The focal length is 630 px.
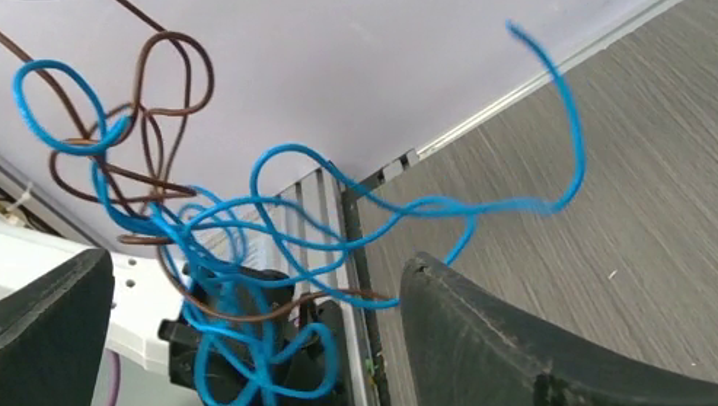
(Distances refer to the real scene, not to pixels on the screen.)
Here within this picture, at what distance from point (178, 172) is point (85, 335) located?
23.85 inches

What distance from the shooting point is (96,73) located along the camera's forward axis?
0.618 meters

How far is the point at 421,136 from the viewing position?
0.714 m

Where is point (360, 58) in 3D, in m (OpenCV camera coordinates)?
(0.000, -0.148, 0.649)

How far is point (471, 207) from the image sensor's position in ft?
1.735

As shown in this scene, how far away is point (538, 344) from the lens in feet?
0.303

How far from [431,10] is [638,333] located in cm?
36.8

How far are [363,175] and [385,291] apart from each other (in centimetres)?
23.1

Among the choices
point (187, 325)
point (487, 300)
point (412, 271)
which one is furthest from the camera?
point (187, 325)

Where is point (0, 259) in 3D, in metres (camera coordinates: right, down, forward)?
(-0.229, 0.037, 0.376)

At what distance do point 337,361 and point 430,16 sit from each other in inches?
13.72

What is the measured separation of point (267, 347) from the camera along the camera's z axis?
392 millimetres

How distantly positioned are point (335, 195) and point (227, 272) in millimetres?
282

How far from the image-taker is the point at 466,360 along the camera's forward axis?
0.344 ft

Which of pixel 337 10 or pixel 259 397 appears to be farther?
pixel 337 10

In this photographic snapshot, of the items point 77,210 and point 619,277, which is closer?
point 619,277

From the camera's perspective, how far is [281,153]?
70.9 cm

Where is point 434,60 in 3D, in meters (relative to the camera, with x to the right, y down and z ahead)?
(0.075, -0.146, 0.660)

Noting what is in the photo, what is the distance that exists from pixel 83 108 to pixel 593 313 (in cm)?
51.9

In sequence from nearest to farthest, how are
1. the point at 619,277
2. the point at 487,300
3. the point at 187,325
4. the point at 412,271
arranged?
the point at 487,300 → the point at 412,271 → the point at 187,325 → the point at 619,277

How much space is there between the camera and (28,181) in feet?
2.209

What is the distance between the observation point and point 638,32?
0.557 metres

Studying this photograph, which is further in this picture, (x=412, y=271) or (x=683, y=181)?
(x=683, y=181)
